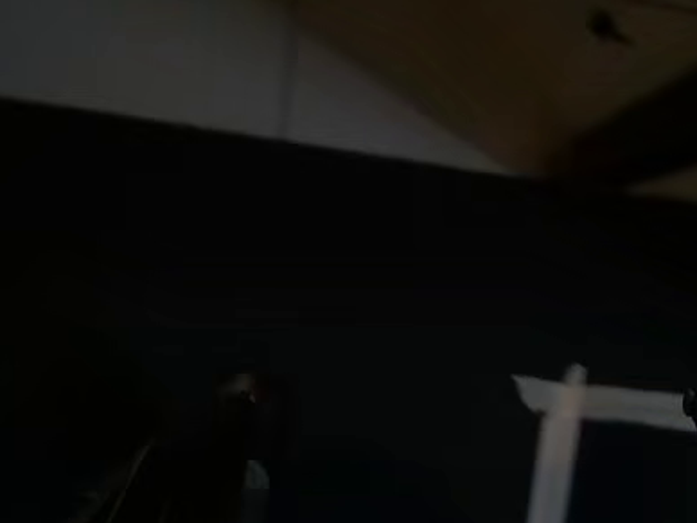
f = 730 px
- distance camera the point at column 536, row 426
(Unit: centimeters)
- Approx. 62 cm.
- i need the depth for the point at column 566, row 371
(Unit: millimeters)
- Approx. 628 mm.
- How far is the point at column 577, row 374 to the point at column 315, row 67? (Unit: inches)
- Approx. 14 in.
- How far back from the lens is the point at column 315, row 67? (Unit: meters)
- Approx. 0.68 m.
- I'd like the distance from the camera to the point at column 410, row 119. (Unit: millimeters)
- Approx. 682 mm.
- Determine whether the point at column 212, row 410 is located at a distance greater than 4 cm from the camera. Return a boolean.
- True
